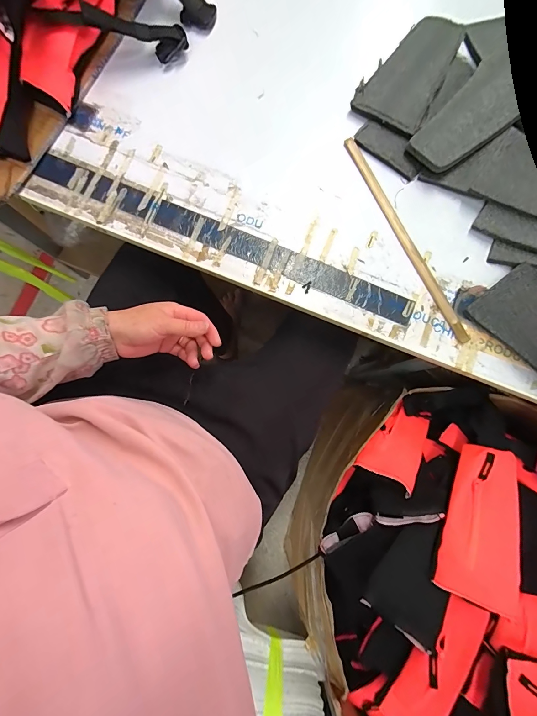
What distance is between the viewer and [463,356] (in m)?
0.433

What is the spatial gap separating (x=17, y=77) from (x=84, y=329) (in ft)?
1.284

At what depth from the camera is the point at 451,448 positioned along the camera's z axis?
61.2cm

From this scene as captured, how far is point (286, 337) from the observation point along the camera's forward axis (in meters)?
0.557

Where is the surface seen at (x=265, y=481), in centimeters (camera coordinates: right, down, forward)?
(-0.4, 17.4, 44.0)

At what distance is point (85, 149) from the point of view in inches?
18.77

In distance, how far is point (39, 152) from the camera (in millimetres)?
467

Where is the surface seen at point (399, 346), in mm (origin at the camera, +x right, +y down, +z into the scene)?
(182, -16, 439)

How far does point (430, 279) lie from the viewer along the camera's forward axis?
44.9 cm

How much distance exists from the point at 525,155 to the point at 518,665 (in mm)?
718

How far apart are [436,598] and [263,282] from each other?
537 mm

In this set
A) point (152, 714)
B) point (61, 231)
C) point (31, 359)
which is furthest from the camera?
point (61, 231)

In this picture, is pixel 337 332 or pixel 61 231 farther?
pixel 61 231

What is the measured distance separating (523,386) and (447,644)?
16.32 inches

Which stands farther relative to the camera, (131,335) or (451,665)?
(451,665)

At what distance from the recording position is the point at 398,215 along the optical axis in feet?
1.502

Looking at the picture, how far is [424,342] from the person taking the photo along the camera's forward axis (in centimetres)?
43.7

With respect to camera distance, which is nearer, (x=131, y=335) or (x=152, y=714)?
(x=152, y=714)

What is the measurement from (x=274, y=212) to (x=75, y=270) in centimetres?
94.9

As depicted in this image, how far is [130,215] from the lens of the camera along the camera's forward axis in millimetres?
457

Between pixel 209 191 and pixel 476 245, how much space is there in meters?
0.398

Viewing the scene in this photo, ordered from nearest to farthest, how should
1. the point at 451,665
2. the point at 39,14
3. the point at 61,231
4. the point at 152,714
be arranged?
the point at 152,714, the point at 39,14, the point at 451,665, the point at 61,231

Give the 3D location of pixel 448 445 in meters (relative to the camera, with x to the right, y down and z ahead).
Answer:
(0.354, 0.173, 0.618)
